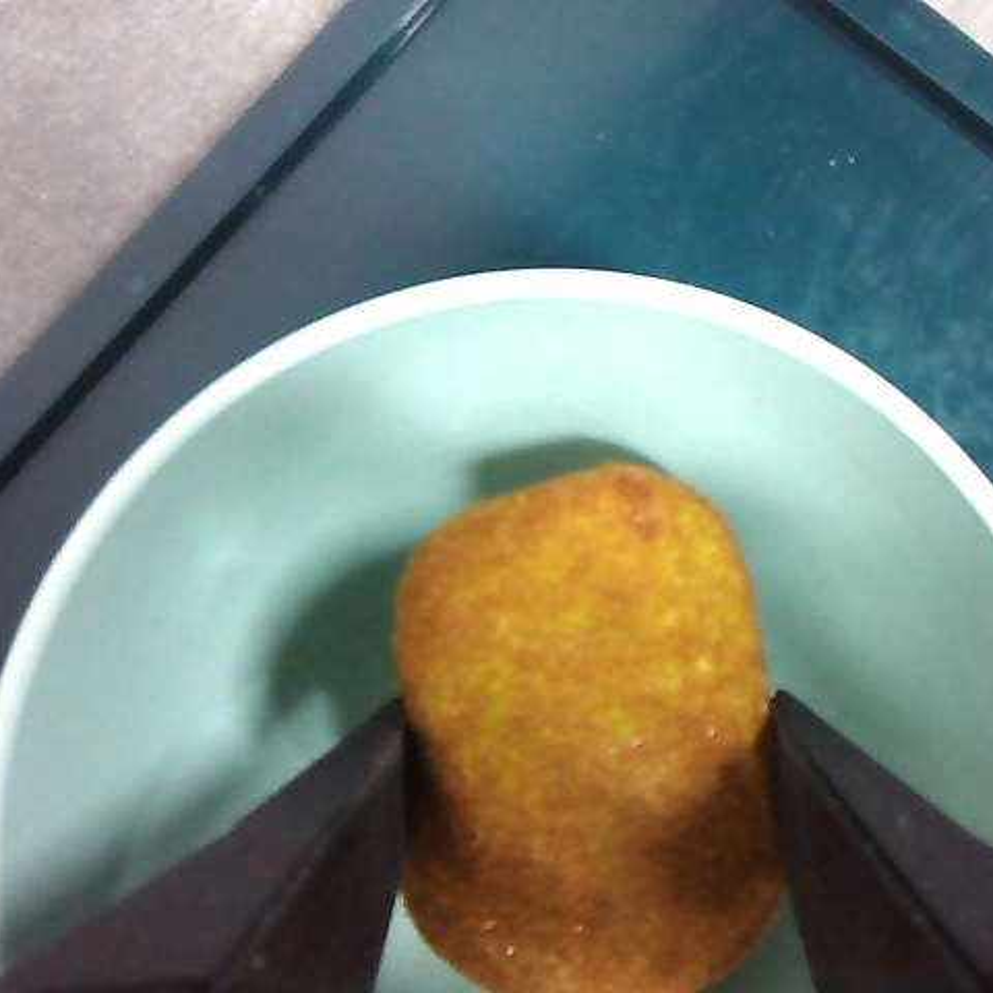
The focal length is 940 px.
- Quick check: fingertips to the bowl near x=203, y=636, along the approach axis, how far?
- 0.006 m
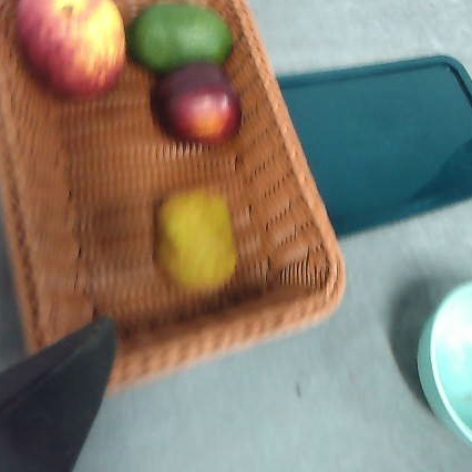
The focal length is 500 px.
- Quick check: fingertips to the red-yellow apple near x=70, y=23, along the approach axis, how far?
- 0.255 m
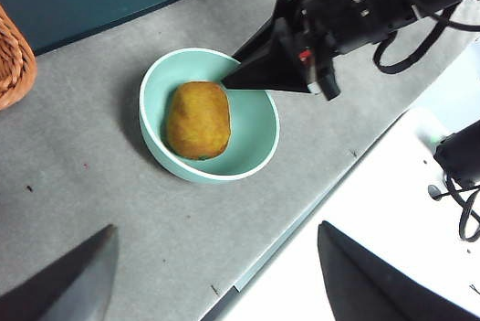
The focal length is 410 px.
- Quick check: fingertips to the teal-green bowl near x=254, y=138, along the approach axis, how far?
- 0.237 m
